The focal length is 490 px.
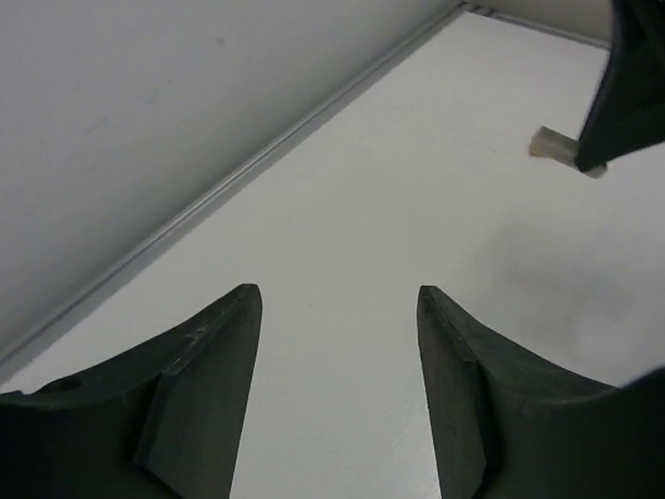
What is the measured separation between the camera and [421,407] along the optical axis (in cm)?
41.0

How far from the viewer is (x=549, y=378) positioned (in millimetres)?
75

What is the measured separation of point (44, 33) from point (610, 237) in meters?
0.58

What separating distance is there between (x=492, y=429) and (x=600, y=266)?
0.46 metres

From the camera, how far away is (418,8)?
0.81 m

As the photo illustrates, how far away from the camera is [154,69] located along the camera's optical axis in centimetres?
53.5

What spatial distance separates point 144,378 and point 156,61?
0.53 metres

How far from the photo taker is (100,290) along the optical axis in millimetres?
574

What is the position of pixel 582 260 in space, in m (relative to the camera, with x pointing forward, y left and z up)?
(0.471, -0.248, -0.011)

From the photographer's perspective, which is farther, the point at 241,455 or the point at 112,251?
the point at 112,251

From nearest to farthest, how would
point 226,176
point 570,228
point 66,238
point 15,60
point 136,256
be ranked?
point 15,60 → point 570,228 → point 66,238 → point 136,256 → point 226,176

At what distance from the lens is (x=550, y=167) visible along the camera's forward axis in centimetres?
55.1

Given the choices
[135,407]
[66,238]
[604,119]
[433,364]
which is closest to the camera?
[135,407]

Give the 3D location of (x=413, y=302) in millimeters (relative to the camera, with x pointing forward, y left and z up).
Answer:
(473, -79, -51)

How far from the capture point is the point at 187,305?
0.51 m

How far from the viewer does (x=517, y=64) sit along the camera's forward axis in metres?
0.68

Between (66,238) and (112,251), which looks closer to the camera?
(66,238)

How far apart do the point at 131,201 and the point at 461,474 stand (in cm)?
57.4

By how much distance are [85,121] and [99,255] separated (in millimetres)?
163

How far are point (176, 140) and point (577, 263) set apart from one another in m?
0.47

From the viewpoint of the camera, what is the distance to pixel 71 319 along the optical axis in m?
0.55

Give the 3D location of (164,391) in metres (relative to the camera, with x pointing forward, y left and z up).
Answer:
(0.080, 0.027, -0.023)

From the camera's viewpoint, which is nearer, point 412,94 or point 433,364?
point 433,364
